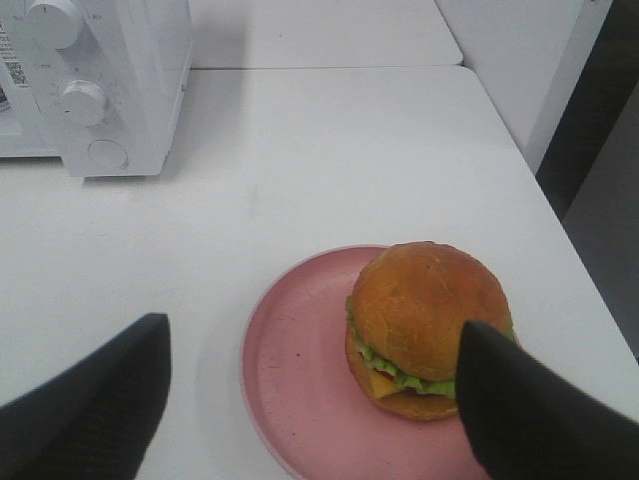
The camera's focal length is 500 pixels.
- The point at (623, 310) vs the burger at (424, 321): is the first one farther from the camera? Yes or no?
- Yes
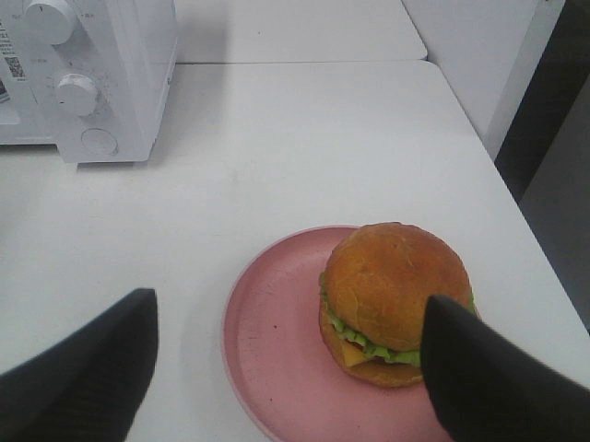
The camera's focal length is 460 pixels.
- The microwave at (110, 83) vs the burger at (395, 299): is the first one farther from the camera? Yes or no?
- Yes
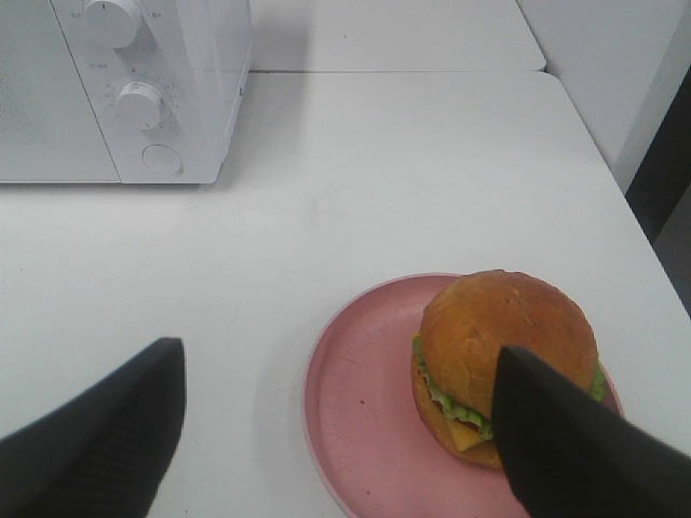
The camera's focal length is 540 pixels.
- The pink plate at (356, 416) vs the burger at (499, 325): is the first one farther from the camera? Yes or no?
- Yes
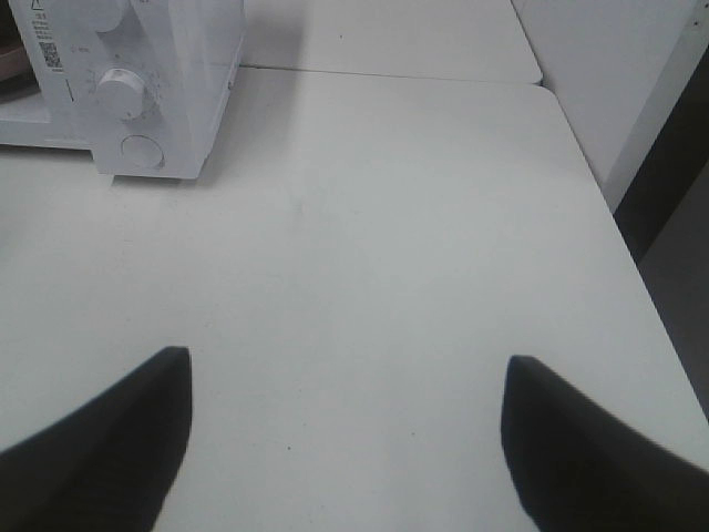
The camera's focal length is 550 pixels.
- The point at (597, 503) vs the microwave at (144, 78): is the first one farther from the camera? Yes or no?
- No
